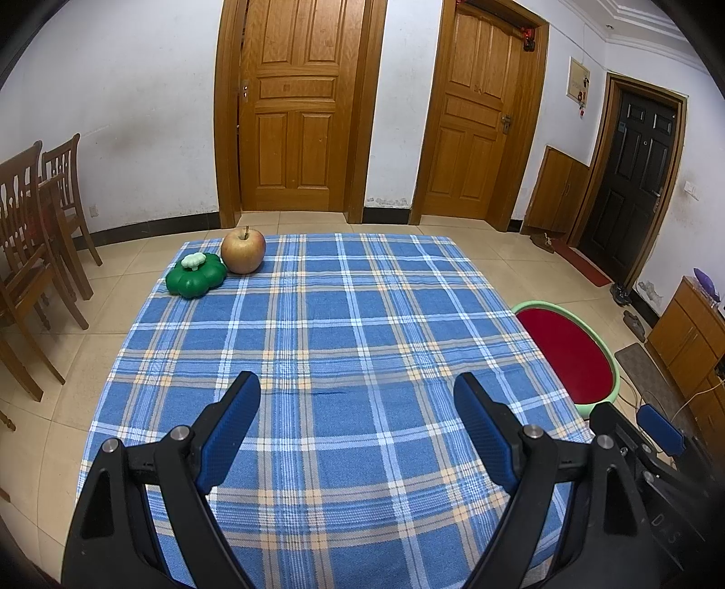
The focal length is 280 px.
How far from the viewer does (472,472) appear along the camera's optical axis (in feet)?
0.647

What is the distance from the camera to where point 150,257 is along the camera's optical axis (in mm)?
1387

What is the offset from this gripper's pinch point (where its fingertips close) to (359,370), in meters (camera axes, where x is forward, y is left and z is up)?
(0.152, 0.000, -0.039)

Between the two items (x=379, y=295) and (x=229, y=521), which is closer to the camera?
(x=229, y=521)

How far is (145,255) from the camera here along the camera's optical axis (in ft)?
4.597

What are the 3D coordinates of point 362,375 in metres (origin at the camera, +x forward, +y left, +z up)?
(0.277, -0.003, -0.078)

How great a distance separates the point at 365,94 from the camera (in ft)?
4.451

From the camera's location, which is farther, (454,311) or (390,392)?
(454,311)

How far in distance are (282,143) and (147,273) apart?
123.1 cm

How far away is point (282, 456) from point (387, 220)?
6.255 feet

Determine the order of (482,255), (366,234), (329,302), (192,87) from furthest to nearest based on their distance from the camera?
(482,255), (192,87), (366,234), (329,302)

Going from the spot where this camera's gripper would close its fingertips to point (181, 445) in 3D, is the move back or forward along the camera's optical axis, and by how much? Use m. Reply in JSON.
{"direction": "back", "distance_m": 0.071}

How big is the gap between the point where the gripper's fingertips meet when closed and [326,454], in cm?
12.4

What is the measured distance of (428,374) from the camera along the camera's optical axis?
285mm

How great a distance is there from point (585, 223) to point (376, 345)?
3116 millimetres

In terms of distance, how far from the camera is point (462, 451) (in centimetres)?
21.5

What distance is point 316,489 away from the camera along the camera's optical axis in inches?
7.10

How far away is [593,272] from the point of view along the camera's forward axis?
6.282ft

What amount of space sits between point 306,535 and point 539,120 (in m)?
2.624

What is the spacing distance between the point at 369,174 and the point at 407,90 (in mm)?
639

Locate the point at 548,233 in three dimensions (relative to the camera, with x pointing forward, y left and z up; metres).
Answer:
(2.297, -1.922, 0.674)

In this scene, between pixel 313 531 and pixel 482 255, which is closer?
pixel 313 531

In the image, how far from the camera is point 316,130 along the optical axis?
64.63 inches

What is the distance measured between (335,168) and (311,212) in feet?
1.238

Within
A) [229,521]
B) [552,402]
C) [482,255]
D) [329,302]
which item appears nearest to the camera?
[229,521]

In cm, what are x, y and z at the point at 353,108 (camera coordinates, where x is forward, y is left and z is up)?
(154.8, 4.2, 127.7)

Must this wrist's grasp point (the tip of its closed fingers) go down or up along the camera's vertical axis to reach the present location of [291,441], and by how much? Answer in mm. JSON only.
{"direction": "down", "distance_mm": 87}
